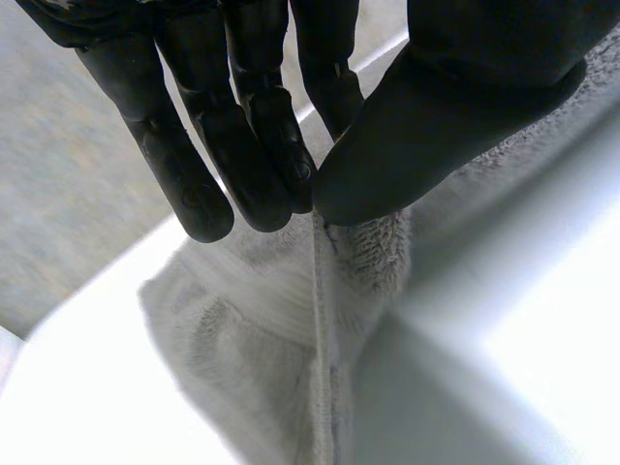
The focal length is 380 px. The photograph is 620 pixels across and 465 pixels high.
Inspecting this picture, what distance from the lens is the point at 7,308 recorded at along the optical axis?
1.859 feet

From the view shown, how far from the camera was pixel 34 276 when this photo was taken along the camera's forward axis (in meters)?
0.57

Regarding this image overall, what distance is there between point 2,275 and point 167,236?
25.1 cm

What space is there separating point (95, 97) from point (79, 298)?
0.975ft

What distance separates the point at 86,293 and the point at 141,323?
0.832 feet

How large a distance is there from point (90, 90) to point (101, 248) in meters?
0.24

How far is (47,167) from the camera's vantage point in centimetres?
54.1

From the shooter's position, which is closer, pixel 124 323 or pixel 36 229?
pixel 124 323

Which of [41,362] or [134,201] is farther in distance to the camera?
[134,201]

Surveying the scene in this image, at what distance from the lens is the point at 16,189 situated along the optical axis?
53.3 centimetres

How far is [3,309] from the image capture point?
56.4 centimetres

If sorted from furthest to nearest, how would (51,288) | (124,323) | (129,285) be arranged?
(51,288) → (129,285) → (124,323)

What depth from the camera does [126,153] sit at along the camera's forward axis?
1.902 ft

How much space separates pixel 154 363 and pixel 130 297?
0.546 feet

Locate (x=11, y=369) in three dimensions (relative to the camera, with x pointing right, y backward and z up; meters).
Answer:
(-0.401, -0.505, -0.179)

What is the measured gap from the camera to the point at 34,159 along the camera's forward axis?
53.1cm

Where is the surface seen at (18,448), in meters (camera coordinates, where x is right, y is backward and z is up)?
(-0.256, -0.331, -0.186)

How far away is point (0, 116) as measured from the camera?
50.3 cm

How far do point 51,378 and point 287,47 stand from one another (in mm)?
577

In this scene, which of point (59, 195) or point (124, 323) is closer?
point (124, 323)

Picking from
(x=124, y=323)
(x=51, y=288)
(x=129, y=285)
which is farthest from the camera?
(x=51, y=288)

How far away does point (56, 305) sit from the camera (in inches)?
23.32

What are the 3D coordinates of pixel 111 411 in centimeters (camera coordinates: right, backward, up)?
(-15.3, -29.0, -13.5)
